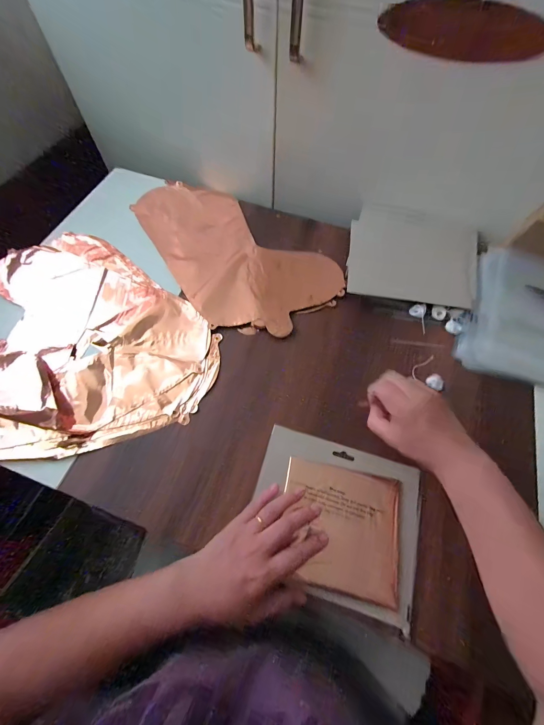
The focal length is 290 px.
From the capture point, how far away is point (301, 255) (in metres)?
0.529

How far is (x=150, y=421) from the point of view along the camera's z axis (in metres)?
0.391

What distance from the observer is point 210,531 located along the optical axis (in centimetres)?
34.3

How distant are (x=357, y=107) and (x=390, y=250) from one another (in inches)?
8.61

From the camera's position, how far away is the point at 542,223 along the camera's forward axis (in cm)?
43.9

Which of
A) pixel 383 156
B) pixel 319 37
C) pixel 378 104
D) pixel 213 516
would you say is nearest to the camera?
pixel 213 516

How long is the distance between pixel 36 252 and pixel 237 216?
361mm

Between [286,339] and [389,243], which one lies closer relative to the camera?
[286,339]

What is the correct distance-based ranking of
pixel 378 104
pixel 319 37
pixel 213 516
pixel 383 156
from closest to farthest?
pixel 213 516 → pixel 319 37 → pixel 378 104 → pixel 383 156

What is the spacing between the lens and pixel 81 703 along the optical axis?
0.749 feet

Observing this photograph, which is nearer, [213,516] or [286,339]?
[213,516]

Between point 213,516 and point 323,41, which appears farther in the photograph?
point 323,41

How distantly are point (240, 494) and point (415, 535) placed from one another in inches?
8.33

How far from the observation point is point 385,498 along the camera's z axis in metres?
0.354

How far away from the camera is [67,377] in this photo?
1.331 ft

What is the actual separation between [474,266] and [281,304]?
330mm

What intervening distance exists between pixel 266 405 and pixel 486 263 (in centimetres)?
43.4

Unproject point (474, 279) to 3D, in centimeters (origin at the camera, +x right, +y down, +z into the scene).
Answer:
(33.0, -13.5, 47.7)

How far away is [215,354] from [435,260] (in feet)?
1.325

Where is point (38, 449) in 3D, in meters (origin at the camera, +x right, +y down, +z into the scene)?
(-0.294, 0.109, 0.368)

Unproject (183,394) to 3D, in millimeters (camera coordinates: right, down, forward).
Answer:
(-123, 44, 407)

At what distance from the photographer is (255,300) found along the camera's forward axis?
480 millimetres

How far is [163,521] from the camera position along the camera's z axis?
1.144 ft
